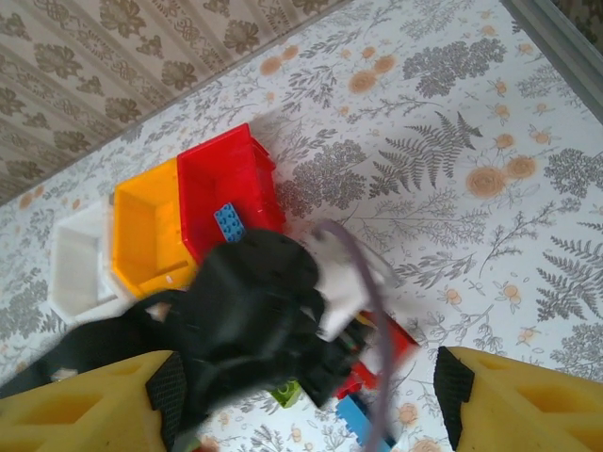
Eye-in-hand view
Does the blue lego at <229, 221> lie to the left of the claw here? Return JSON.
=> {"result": true}
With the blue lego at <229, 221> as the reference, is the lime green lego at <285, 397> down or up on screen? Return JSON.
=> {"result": "down"}
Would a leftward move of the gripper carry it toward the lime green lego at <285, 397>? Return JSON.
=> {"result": true}
